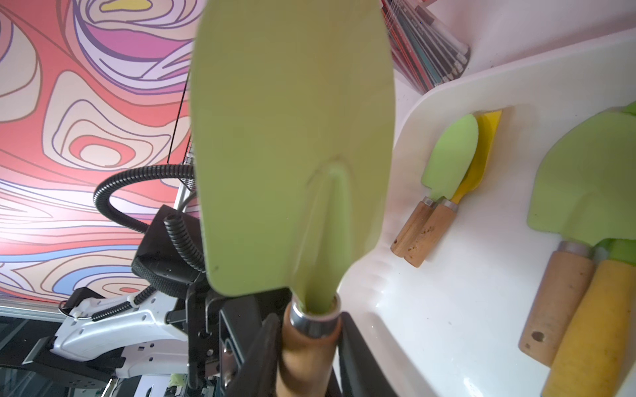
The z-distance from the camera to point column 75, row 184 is 0.526 m.
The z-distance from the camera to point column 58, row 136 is 0.490 m.
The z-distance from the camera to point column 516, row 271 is 0.210 m.
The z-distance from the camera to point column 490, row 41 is 0.317 m.
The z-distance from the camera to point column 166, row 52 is 0.503 m.
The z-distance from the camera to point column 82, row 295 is 0.330 m.
